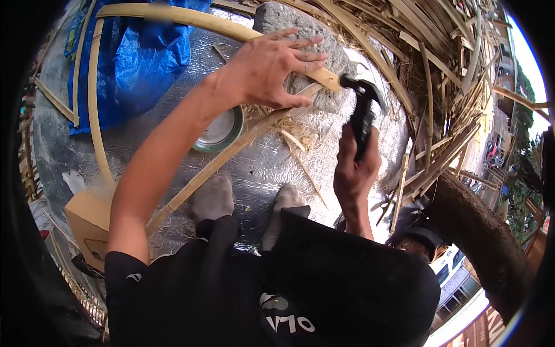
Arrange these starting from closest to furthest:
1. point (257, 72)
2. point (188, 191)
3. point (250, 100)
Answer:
point (257, 72)
point (250, 100)
point (188, 191)

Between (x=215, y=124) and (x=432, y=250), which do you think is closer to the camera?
(x=215, y=124)

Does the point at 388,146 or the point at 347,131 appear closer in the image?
the point at 347,131

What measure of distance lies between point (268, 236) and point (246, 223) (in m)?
0.069

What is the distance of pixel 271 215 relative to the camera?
1.508 feet

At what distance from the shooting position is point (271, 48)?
18.8 cm

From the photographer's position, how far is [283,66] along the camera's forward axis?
0.196m

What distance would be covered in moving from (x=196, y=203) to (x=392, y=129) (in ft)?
1.978

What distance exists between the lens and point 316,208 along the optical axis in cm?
50.3

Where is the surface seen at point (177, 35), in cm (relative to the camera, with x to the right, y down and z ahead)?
(-16.1, -20.3, 17.1)

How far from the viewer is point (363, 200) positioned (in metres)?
0.257

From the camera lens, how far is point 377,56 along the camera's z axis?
37.1cm

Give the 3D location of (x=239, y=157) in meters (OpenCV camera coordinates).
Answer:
(-0.097, -0.028, 0.375)

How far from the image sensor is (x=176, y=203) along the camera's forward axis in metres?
0.256

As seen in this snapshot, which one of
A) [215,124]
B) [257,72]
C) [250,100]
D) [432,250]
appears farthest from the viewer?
[432,250]

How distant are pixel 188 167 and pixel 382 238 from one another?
95.5 centimetres

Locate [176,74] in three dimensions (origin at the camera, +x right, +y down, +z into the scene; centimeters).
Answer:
(-15.7, -14.1, 19.6)

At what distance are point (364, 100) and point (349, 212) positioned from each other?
171mm

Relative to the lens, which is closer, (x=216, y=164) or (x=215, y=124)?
(x=216, y=164)

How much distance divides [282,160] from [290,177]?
0.176 feet

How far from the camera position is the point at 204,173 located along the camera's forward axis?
0.259m

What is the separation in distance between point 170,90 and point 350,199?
390 mm

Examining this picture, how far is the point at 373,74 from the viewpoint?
39.4 centimetres
